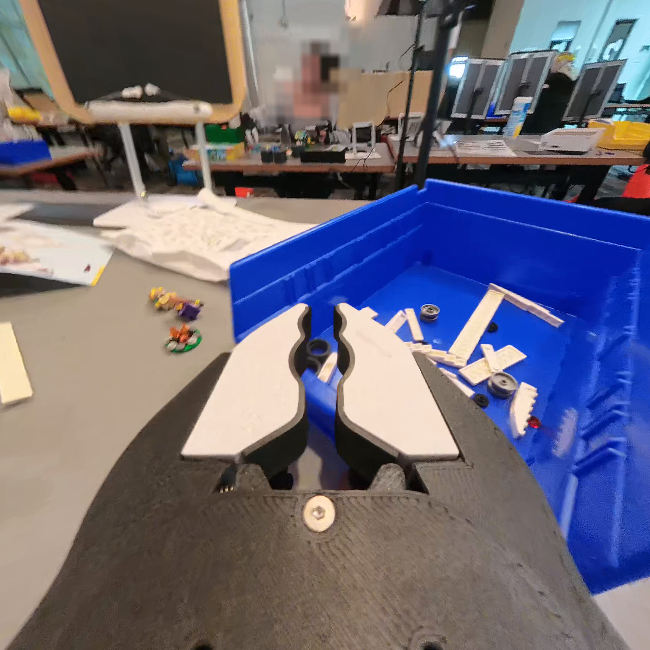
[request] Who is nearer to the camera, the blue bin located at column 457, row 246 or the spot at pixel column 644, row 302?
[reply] spot at pixel column 644, row 302
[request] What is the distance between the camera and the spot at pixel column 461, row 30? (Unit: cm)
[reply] 494.7
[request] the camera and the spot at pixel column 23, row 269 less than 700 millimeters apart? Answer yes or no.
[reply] Yes.
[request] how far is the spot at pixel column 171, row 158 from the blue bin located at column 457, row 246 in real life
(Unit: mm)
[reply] 4483
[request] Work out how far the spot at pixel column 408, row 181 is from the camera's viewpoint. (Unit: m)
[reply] 1.645
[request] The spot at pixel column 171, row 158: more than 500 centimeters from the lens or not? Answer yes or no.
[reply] No.
